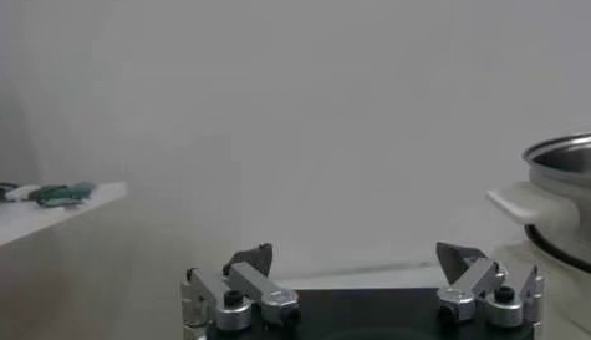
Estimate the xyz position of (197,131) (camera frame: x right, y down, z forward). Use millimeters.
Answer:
(-162, -65, 699)

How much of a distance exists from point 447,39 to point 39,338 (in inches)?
36.16

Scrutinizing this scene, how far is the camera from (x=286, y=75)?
0.653 metres

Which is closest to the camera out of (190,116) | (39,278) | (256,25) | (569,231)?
(569,231)

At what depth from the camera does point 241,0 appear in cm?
64.0

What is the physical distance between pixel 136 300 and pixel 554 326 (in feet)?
2.273

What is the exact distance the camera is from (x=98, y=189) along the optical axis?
60.6 centimetres

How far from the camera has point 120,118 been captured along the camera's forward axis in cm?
71.7

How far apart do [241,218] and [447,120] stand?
1.248 feet

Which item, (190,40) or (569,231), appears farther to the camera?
(190,40)

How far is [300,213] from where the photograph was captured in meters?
0.701

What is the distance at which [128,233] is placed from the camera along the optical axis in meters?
0.761

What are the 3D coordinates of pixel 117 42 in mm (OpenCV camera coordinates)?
(-290, -208, 689)

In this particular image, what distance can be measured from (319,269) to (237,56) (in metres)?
0.383

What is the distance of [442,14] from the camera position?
59.4 cm

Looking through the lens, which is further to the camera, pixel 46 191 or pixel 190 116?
pixel 190 116

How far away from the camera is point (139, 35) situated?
68.0 centimetres

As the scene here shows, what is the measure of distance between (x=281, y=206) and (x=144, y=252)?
10.51 inches

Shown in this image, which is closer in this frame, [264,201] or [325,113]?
[325,113]

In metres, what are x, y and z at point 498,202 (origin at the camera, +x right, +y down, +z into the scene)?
(0.171, 0.027, 0.330)

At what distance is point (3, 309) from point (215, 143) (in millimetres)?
538

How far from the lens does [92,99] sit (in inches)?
28.26

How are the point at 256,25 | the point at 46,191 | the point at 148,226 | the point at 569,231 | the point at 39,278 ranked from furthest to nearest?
1. the point at 39,278
2. the point at 148,226
3. the point at 256,25
4. the point at 46,191
5. the point at 569,231
